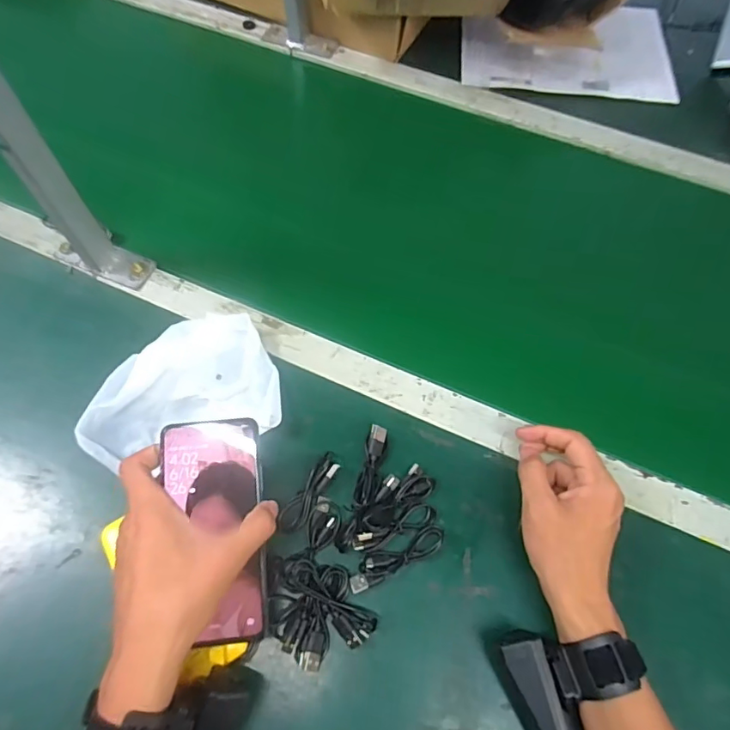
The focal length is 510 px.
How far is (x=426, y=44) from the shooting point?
739mm

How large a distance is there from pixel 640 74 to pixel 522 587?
70.3cm

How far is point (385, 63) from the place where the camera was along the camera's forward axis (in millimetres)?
696

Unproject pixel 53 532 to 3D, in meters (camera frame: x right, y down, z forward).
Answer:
(-0.256, 0.138, 0.420)

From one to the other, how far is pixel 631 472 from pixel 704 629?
0.13m

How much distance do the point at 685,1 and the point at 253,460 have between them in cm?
89.1

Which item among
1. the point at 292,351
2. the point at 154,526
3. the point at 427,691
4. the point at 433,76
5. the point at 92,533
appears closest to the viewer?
the point at 154,526

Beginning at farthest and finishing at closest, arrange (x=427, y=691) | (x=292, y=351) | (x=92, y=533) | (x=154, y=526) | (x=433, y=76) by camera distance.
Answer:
(x=433, y=76), (x=292, y=351), (x=92, y=533), (x=427, y=691), (x=154, y=526)

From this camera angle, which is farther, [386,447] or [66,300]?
[66,300]

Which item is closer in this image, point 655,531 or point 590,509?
point 590,509

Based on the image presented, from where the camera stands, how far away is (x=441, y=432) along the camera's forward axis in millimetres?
470

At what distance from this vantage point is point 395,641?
1.293 feet

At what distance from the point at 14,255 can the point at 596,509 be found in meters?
0.60

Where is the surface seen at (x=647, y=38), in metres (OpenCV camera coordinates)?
(0.411, -0.474, 0.742)

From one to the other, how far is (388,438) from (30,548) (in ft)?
1.01

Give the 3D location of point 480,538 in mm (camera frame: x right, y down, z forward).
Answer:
(96, 144, 424)

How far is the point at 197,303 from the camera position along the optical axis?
524 millimetres

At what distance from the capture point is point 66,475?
1.467ft

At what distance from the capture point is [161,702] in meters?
0.30

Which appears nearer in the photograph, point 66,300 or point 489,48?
point 66,300

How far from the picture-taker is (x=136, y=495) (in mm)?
353

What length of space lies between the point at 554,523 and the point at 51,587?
39.0 cm

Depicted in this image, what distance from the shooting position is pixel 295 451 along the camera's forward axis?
18.21 inches
